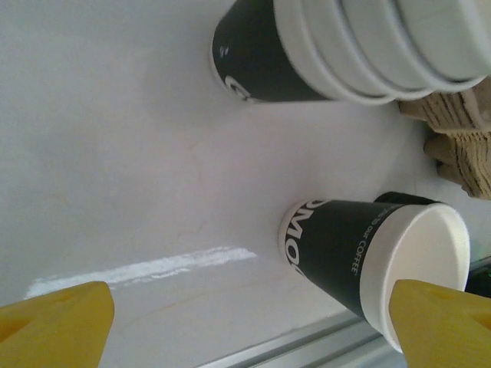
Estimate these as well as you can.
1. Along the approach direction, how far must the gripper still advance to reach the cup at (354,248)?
7.5cm
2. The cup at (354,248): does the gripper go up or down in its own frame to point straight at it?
down
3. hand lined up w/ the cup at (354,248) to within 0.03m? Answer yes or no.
no
